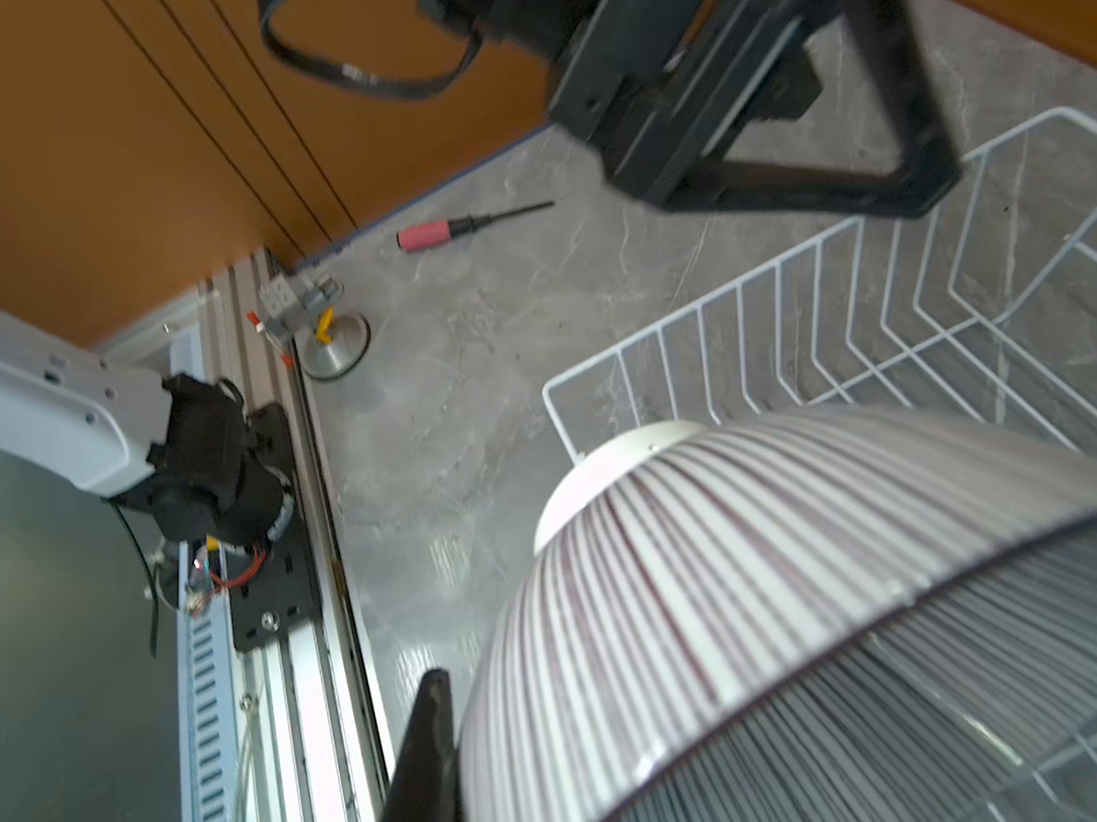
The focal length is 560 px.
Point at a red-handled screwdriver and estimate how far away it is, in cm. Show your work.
Location: (439, 232)
Edges: (397, 243), (554, 203)
Size in the image = sqrt((554 - 397)^2 + (243 - 203)^2) = 162 px
Physical size ≈ 16.1 cm
Distance from the camera = focal length * physical size / size in the image = 560 * 16.1 / 162 = 55.7 cm
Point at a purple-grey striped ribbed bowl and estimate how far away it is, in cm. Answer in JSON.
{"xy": [851, 603], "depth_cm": 5.2}
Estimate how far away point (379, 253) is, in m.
0.59
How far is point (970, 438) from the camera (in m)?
0.07
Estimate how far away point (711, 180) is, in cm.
13.6
